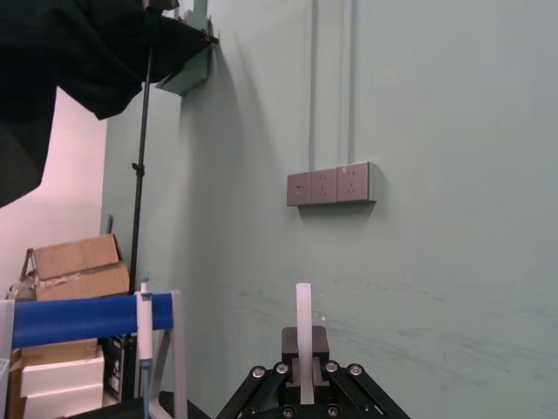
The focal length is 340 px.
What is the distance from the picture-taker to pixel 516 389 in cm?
55.6

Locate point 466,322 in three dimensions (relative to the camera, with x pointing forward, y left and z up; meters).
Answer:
(0.619, -0.333, -0.195)

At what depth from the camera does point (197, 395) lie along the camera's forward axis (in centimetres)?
130.1

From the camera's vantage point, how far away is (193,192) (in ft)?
4.645

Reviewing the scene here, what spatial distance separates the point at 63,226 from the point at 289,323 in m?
2.009

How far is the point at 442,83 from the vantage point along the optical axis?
68.0 cm

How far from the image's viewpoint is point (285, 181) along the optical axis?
1.004 metres

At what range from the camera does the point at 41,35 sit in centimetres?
97.4

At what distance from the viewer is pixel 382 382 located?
0.733m

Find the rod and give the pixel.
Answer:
(304, 319)

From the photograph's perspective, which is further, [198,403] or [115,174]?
[115,174]

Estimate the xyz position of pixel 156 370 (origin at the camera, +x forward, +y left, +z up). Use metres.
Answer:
(0.739, 0.273, -0.337)

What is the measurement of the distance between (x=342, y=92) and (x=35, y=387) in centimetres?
166.2

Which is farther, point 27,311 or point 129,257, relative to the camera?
point 129,257

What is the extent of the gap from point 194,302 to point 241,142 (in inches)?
25.76

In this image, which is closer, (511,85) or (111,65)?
(511,85)

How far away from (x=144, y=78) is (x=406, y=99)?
2.946 ft

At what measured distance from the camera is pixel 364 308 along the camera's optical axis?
780mm
